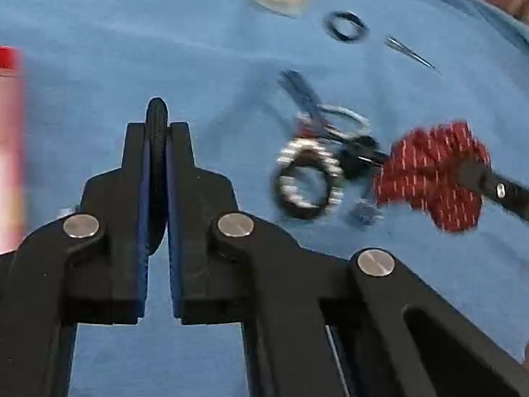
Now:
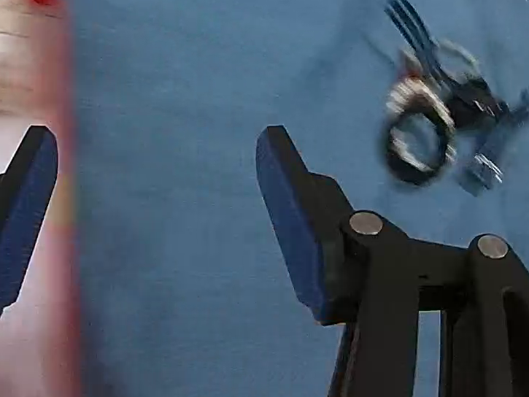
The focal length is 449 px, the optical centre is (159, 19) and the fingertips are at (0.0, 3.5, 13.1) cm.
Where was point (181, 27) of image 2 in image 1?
[110, 91]
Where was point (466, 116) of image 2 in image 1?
[354, 167]
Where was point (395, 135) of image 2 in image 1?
[284, 181]
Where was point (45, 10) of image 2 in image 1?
[5, 72]
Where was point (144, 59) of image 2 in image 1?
[80, 114]
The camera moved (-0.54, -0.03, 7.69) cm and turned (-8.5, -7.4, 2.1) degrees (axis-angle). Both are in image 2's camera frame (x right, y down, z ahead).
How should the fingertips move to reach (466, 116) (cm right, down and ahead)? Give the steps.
Same point in image 1: (354, 167)
Lens distortion: too large to triangulate
Depth by eye: about 26.5 cm
Right of the camera: about 22.4 cm
Down from the camera: about 7.0 cm
From the fingertips = (right, down, depth) - fingertips = (22.4, 7.0, 26.5) - (0.0, 3.5, 13.1) = (22.4, 3.5, 13.4) cm
Between the fingers? no
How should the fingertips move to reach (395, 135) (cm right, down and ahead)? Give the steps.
Same point in image 1: (284, 181)
Lens distortion: too large to triangulate
Depth by eye: about 25.7 cm
Right of the camera: about 15.4 cm
Down from the camera: about 7.6 cm
From the fingertips = (right, down, depth) - fingertips = (15.4, 7.6, 25.7) - (0.0, 3.5, 13.1) = (15.4, 4.1, 12.6) cm
Between the fingers? no
